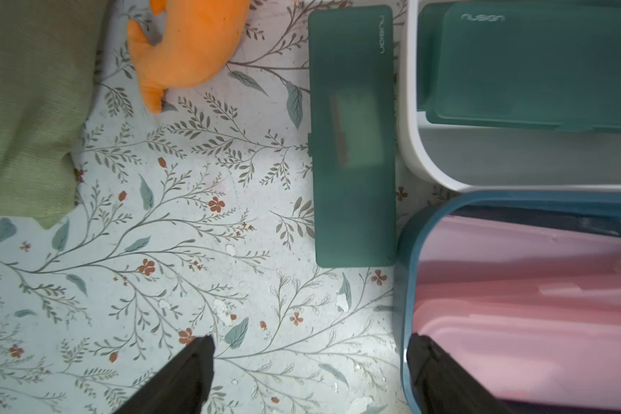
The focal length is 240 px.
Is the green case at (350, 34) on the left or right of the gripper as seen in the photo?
The answer is right.
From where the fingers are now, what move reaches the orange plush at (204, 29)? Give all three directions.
8.3 centimetres left, 12.1 centimetres up and 15.3 centimetres forward.
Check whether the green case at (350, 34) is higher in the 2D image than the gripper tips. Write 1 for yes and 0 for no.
1.
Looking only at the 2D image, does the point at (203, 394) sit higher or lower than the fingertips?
In the 2D image, the point at (203, 394) appears lower than the fingertips.
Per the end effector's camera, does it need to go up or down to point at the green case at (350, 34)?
I'd say up.
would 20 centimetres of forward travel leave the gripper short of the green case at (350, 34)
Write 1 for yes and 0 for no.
0
